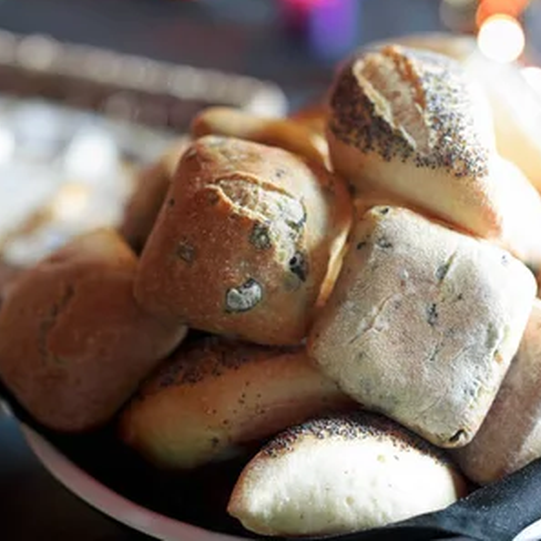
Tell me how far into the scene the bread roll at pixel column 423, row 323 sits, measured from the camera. 63.5 cm
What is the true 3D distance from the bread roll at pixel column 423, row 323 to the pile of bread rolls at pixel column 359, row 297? 2.1 cm
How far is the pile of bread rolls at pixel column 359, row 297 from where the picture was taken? 63.4 cm
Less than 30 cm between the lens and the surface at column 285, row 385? nope
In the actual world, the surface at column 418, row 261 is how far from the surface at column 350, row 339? 3.2 cm
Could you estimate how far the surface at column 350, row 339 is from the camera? 62.9 cm
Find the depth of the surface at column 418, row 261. 63.8 cm
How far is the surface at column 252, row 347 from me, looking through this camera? 66.0 cm
